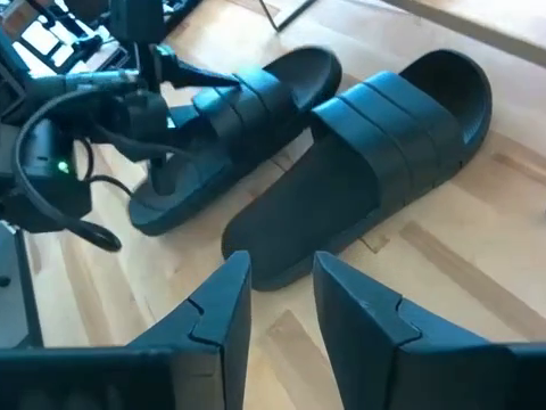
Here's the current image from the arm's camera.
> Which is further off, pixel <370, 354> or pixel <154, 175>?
pixel <154, 175>
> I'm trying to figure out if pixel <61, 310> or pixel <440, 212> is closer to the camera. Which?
pixel <440, 212>
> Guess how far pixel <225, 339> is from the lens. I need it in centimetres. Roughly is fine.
6
